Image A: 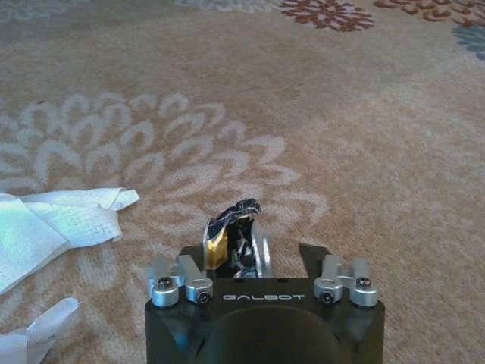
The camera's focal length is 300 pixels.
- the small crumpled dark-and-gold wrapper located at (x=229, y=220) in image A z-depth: 8.3 inches
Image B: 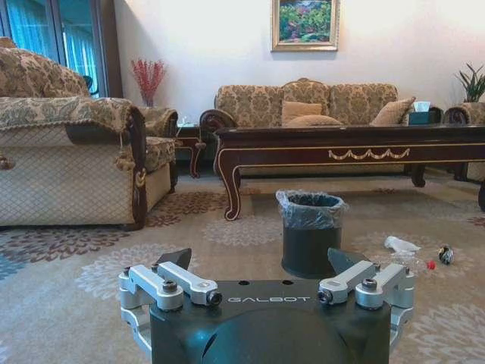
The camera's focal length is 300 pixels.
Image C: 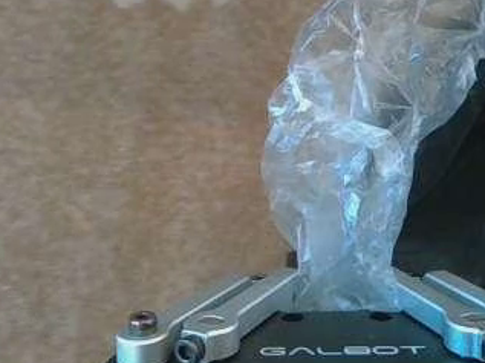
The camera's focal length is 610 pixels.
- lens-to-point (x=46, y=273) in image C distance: 18.0 inches
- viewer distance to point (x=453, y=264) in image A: 10.3 inches
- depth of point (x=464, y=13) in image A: 28.6 inches
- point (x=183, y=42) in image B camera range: 137.8 inches
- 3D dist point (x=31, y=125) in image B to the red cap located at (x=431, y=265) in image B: 67.8 inches
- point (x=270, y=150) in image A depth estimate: 13.6 inches
